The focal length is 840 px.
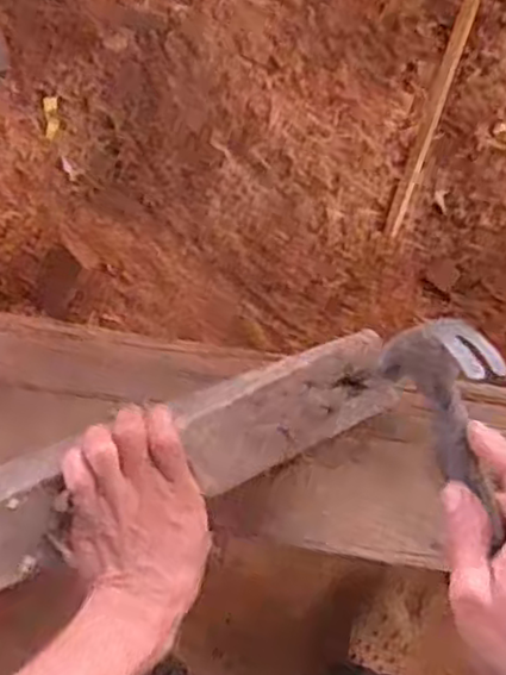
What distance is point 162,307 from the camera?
2.982 feet

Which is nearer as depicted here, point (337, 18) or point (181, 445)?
point (181, 445)

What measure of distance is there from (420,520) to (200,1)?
22.27 inches

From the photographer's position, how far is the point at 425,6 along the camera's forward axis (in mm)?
861

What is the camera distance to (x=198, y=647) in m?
1.375

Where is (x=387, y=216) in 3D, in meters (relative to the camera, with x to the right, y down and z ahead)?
(0.143, -0.129, 0.892)

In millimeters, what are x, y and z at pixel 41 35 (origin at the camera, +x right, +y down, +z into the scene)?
(-227, -324, 906)

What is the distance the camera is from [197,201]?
893 mm

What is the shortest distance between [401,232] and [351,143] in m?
0.118

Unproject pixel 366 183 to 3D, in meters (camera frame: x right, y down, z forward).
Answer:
(0.118, -0.160, 0.875)

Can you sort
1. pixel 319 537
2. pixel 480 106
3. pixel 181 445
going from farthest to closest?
pixel 480 106 > pixel 319 537 > pixel 181 445

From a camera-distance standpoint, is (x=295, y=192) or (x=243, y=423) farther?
(x=295, y=192)

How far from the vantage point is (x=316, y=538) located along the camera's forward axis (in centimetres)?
59.7

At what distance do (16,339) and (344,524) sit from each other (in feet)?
0.910

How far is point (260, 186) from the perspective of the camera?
0.877 metres

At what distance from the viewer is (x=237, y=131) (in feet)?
2.818

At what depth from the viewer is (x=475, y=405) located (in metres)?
0.617

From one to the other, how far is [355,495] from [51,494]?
20.9cm

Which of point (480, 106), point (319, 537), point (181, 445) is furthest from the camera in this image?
point (480, 106)

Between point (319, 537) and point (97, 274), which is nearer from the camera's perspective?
point (319, 537)

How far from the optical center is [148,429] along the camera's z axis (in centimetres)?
52.9

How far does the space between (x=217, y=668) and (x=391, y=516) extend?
874 millimetres

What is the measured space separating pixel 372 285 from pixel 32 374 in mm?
409
